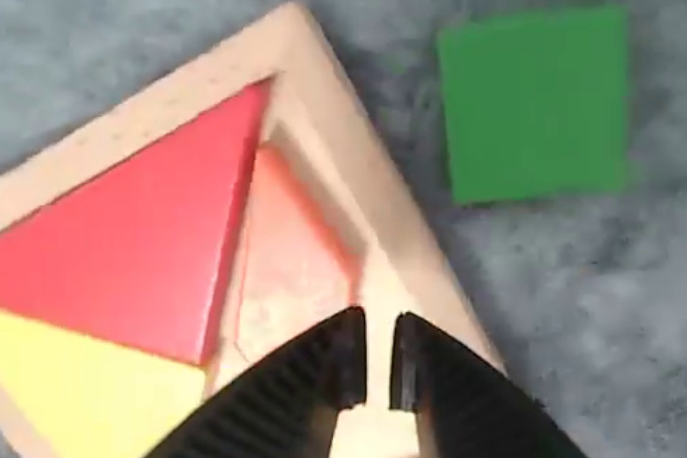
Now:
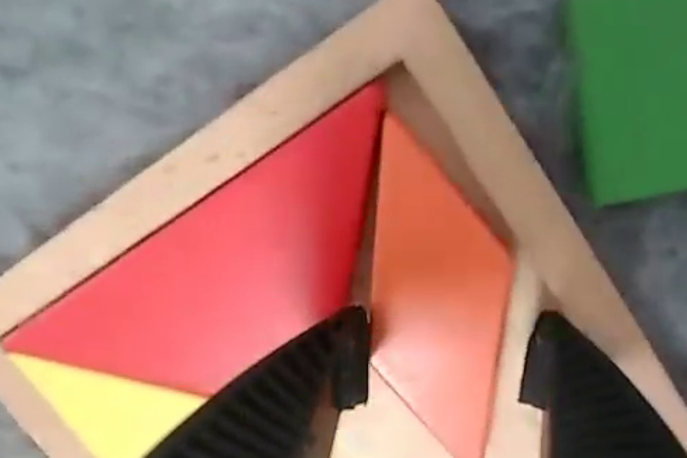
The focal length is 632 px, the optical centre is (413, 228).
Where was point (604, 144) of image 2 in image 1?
[459, 154]
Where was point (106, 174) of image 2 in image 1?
[33, 141]
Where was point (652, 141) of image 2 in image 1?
[497, 156]
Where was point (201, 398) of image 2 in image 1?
[109, 343]
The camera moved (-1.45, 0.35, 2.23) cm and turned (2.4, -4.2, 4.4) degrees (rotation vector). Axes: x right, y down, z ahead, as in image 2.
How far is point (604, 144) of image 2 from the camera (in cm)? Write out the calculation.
Match in image 1: (459, 154)
Lens distortion: small
Without the rotation = (459, 154) rotated by (-2.4, 4.2, -4.4) degrees = (501, 175)
Shift in x = 501 − 604 = -103 px
Pixels from centre = 501 − 413 = 88 px
Depth = (focal length × move right − pixels from centre × move ahead) / shift = (632 × (-1.45) − 88 × 2.23) / (-103) = (-916.4 − 196.24) / (-103) = -1112.64 / (-103) = 10.8 cm
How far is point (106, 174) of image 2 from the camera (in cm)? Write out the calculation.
Match in image 1: (33, 141)
Lens distortion: small
Without the rotation = (33, 141) rotated by (-2.4, 4.2, -4.4) degrees = (91, 197)
Shift in y = 197 − 174 = 23 px
Pixels from centre = 197 − 228 = -31 px
Depth = (focal length × move down − pixels from centre × move ahead) / shift = (632 × 0.35 − (-31) × 2.23) / 23 = (221.2 − (-69.13)) / 23 = 290.33 / 23 = 12.6 cm
